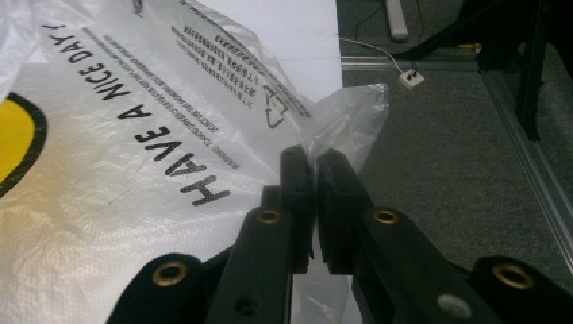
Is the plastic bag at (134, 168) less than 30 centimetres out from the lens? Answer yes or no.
Yes.

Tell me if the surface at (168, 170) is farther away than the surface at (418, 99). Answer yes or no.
No.

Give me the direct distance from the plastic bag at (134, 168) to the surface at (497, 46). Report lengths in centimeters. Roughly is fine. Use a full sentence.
The plastic bag at (134, 168) and the surface at (497, 46) sit about 135 centimetres from each other.

